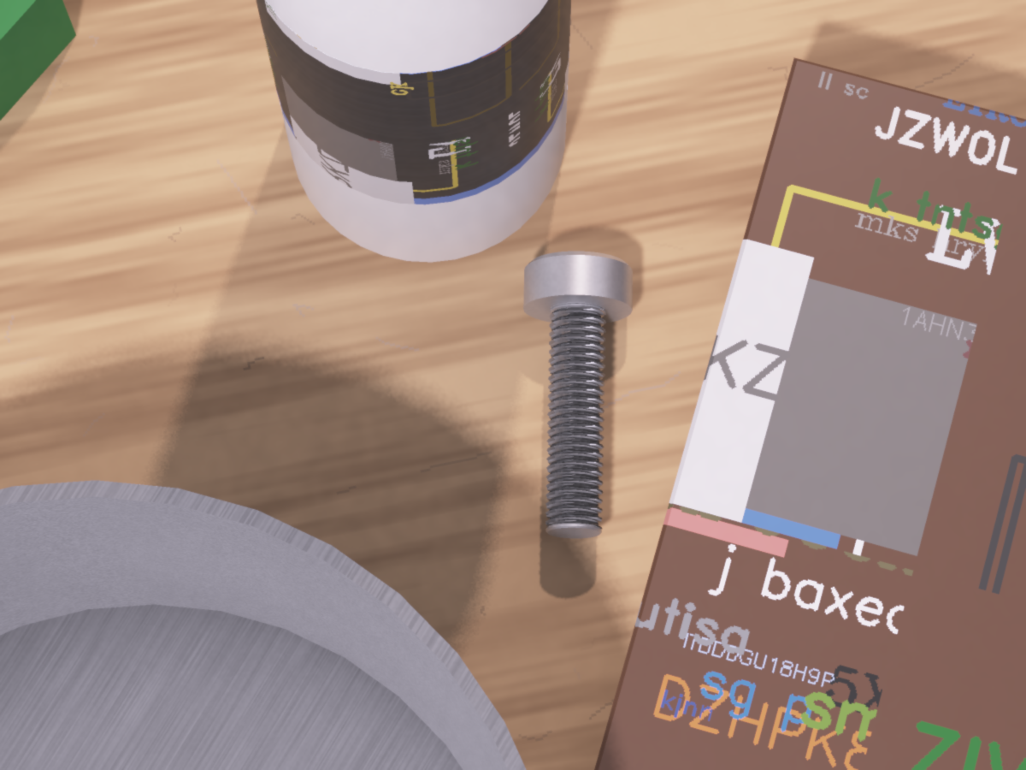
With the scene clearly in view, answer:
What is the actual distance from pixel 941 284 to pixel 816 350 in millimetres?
29

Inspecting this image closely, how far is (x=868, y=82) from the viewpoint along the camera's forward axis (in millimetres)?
624

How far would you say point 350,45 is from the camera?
534 mm

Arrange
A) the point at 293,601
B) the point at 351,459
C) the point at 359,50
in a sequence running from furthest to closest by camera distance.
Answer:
the point at 351,459 → the point at 293,601 → the point at 359,50

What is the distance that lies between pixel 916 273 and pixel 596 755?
11.8 cm

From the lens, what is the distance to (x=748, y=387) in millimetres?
608

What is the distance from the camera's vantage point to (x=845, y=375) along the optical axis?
608 mm

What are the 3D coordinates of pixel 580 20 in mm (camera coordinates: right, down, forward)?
(15, -80, 668)

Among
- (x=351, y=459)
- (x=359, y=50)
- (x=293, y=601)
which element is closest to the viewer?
(x=359, y=50)

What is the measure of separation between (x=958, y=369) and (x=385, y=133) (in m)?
0.13

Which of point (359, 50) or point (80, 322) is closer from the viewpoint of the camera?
point (359, 50)

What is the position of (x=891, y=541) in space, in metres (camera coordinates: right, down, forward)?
(0.074, 0.031, 0.600)

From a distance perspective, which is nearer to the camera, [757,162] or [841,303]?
[841,303]

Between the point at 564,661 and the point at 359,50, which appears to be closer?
the point at 359,50

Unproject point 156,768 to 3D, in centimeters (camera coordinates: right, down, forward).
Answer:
(-7.3, 7.8, 62.3)

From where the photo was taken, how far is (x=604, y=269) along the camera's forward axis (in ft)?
2.07

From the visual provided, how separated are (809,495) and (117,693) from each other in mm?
148

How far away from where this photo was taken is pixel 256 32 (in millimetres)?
668

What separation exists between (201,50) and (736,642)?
0.18m

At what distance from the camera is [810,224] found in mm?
616

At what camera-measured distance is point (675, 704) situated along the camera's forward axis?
59.2 centimetres

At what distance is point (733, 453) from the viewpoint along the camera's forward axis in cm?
60.4

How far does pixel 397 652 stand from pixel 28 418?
0.12 metres
